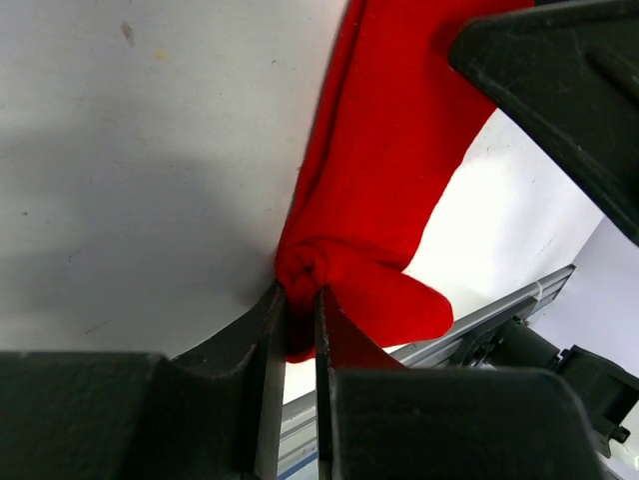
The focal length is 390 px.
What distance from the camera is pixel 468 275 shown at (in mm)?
303

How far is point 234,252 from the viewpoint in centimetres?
12.8

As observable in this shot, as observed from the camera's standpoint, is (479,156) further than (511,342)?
No

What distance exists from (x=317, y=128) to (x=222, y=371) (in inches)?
3.20

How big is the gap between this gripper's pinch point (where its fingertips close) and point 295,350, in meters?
0.02

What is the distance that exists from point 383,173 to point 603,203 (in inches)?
2.68

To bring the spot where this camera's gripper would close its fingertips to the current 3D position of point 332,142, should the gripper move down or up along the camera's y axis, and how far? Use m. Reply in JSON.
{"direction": "up", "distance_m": 0.050}

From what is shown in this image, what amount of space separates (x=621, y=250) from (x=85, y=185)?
73.4 cm

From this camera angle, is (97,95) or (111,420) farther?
(97,95)

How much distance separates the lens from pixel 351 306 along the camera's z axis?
0.16 m

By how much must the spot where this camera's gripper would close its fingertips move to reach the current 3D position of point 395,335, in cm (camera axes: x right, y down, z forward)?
(4.1, 2.4, 2.8)

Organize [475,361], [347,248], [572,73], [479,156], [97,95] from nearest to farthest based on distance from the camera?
[97,95]
[572,73]
[347,248]
[479,156]
[475,361]

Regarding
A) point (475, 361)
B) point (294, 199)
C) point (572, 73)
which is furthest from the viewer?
point (475, 361)

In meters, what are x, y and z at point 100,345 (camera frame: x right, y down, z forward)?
(-0.064, 0.030, 0.114)

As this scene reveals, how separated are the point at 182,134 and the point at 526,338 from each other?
0.45 m

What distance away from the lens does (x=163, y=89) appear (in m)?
0.09

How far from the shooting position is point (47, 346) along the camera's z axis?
0.10 meters

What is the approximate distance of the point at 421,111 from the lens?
0.447 feet

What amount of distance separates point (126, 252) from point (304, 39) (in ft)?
0.24

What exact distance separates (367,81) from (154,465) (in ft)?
0.37

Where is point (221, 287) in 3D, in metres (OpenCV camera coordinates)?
(-0.033, 0.015, 0.133)

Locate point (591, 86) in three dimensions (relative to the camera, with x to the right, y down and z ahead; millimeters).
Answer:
(72, -41, 102)

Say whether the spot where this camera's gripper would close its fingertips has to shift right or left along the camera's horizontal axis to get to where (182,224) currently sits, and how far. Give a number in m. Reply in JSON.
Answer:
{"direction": "left", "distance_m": 0.032}

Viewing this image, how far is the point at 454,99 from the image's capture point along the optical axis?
5.41 inches

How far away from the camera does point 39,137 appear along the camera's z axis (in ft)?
0.25

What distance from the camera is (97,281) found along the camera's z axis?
0.334 ft

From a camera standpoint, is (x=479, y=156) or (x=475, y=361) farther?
(x=475, y=361)
